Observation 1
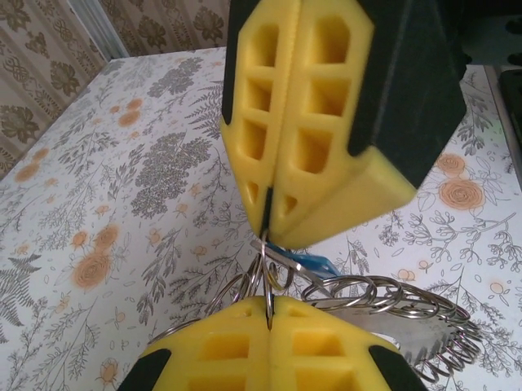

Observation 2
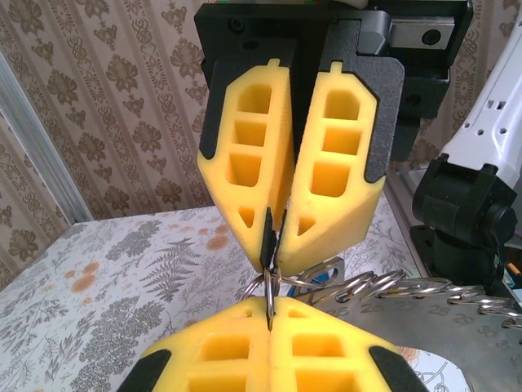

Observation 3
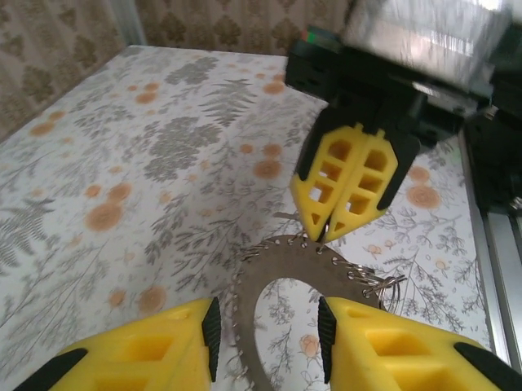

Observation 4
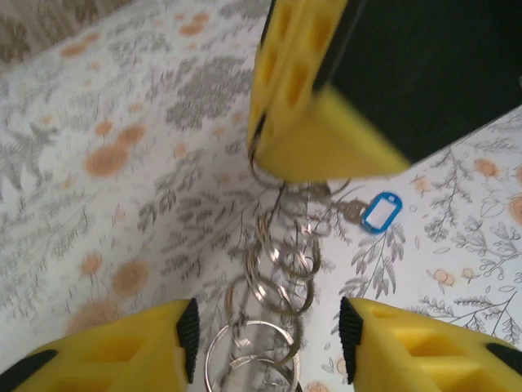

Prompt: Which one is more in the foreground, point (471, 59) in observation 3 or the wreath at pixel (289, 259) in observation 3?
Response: Point (471, 59) in observation 3

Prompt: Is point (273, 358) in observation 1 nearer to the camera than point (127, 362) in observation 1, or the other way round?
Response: Point (273, 358) in observation 1

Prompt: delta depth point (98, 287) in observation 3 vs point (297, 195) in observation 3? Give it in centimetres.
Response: 16.9 centimetres

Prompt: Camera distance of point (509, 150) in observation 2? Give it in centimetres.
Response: 29.7 centimetres

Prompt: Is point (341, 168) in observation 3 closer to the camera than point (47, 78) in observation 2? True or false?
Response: True

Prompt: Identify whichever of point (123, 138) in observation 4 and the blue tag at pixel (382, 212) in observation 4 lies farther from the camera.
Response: Point (123, 138) in observation 4

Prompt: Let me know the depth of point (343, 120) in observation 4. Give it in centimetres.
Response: 6.8 centimetres

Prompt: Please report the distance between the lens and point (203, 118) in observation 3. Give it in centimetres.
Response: 53.4 centimetres

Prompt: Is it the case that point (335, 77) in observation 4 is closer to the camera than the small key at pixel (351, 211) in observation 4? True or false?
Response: True

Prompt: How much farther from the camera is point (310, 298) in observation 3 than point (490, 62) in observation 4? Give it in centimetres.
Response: 24.7 centimetres

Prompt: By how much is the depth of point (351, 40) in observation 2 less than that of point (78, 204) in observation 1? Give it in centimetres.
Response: 33.0 centimetres

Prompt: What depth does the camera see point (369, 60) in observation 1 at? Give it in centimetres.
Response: 6.1 centimetres

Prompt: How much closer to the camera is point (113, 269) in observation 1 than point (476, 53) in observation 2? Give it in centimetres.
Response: 19.4 centimetres

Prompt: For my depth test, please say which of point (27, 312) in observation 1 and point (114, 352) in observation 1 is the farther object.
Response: Point (27, 312) in observation 1

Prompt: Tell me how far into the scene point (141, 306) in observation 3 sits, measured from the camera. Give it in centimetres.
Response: 31.6 centimetres

